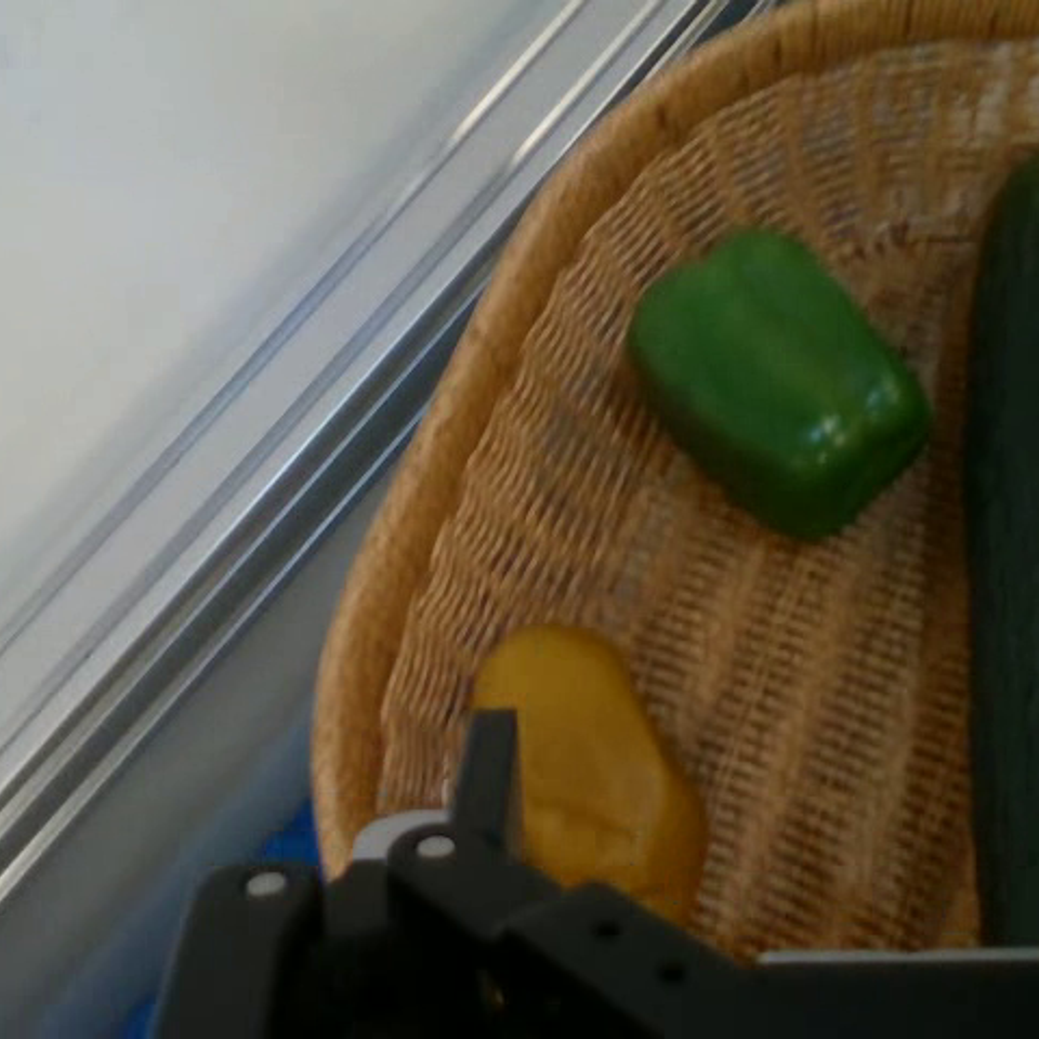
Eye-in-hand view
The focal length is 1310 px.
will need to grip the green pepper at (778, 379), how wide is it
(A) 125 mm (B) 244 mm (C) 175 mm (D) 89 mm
D

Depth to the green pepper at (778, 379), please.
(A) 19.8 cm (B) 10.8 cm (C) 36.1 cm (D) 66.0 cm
C

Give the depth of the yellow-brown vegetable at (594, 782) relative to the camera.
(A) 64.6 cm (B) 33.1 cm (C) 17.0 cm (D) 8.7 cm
B

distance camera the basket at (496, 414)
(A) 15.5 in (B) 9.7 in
A

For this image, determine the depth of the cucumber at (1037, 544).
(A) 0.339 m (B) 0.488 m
A

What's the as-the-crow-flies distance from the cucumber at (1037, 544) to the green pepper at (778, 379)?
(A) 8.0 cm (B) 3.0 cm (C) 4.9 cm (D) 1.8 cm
A

